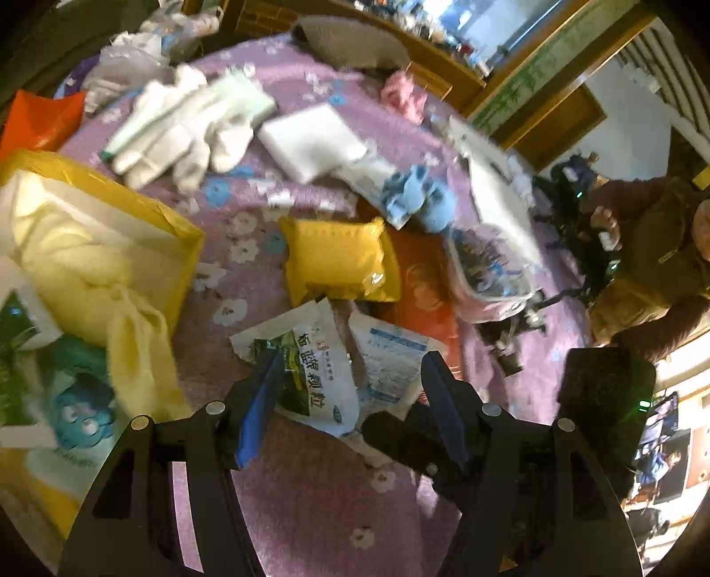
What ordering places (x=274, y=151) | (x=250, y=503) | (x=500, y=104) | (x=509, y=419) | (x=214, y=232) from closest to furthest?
(x=509, y=419), (x=250, y=503), (x=214, y=232), (x=274, y=151), (x=500, y=104)

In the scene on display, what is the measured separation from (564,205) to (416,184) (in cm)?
50.9

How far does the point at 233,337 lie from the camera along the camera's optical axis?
0.468 ft

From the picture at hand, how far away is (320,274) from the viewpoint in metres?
0.158

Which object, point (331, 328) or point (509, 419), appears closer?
point (509, 419)

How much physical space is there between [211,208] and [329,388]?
5.40 inches

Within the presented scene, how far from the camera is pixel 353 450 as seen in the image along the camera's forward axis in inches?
5.73

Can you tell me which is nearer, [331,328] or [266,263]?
[331,328]

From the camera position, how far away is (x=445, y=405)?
84 millimetres

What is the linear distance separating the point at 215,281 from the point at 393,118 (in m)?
0.327

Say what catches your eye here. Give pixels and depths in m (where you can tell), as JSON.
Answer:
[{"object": "blue cloth", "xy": [417, 200], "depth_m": 0.192}, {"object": "pale yellow cloth", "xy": [133, 355], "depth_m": 0.076}, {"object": "green-and-white sachet", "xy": [306, 373], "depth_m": 0.132}, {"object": "person", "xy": [657, 258]}, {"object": "white blue-printed sachet", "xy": [391, 364], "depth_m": 0.147}, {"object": "yellow pack", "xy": [337, 262], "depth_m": 0.164}]

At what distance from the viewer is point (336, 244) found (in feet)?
0.548

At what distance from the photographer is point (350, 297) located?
169mm

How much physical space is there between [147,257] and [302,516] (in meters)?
0.169

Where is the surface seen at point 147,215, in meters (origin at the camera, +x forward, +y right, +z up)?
(0.107, -0.104, 0.038)

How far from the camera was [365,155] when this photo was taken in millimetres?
228

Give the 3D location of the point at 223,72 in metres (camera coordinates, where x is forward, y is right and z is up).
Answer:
(0.196, -0.136, 0.231)

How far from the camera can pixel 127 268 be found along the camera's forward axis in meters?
0.115
